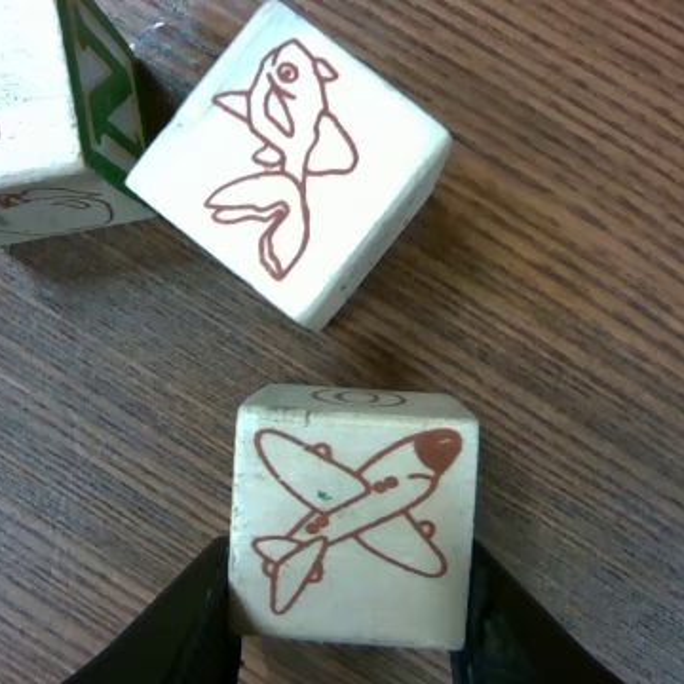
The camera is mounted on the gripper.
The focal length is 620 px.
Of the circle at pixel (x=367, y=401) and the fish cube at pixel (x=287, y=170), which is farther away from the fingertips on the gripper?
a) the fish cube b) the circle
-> a)
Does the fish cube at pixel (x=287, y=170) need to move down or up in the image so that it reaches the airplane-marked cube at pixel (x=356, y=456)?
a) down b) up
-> a)
